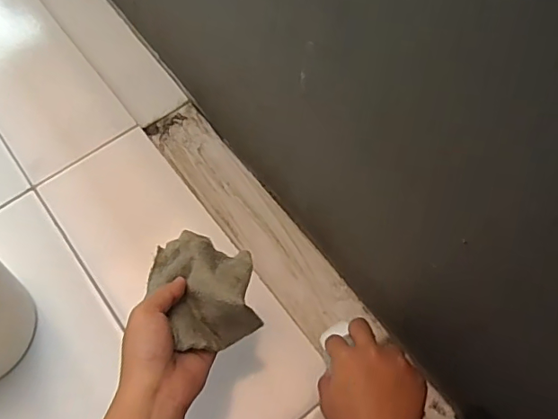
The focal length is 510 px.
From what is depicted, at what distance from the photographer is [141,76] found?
0.694 meters

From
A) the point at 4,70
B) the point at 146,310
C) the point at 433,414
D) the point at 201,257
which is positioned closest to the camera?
the point at 146,310

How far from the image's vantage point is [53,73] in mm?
1018

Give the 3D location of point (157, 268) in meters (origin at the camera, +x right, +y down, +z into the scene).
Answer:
(-0.107, 0.052, 0.451)

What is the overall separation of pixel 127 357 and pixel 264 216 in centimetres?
28.7

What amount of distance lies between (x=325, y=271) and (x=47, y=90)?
746mm

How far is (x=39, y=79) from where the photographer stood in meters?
1.009

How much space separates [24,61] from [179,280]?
2.503ft

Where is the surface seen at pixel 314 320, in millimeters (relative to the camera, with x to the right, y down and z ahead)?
(39, 122, 567)

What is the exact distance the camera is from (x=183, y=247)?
447 mm

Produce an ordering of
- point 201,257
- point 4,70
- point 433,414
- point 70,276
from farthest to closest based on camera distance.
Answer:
point 4,70, point 70,276, point 433,414, point 201,257

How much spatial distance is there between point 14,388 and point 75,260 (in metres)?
0.147

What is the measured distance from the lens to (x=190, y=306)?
43.3 centimetres

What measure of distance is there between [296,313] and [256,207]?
139mm

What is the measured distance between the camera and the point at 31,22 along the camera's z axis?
962mm

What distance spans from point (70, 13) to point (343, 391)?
63.5 cm

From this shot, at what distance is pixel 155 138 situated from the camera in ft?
2.180

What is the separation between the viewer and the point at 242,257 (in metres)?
0.454

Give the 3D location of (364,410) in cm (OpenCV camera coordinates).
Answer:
(6.6, 15.6, 40.1)

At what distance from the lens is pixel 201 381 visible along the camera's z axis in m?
0.390

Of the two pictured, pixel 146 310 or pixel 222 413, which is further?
pixel 222 413

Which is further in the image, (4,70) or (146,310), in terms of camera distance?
(4,70)

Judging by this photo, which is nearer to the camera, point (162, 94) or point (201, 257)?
point (201, 257)
